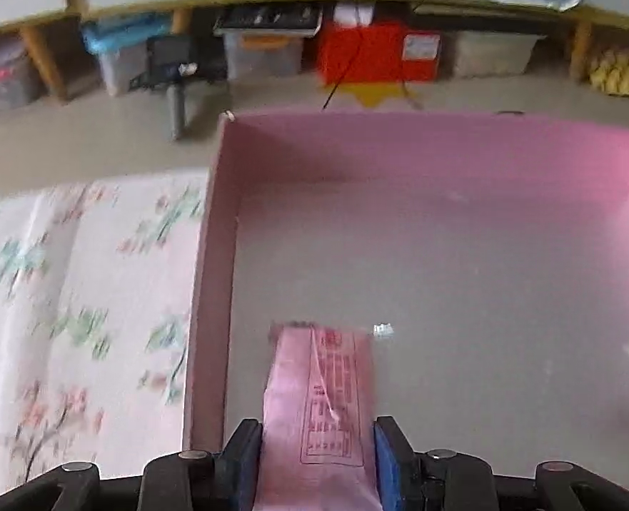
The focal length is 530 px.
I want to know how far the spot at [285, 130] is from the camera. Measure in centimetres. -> about 26.0 centimetres
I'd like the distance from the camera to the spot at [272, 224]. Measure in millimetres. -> about 260 millimetres
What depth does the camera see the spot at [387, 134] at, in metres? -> about 0.266 metres
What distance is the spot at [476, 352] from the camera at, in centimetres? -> about 21.8 centimetres
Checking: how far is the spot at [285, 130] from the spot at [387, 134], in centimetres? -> about 5.1 centimetres
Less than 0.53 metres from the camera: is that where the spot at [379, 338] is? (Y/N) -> Y
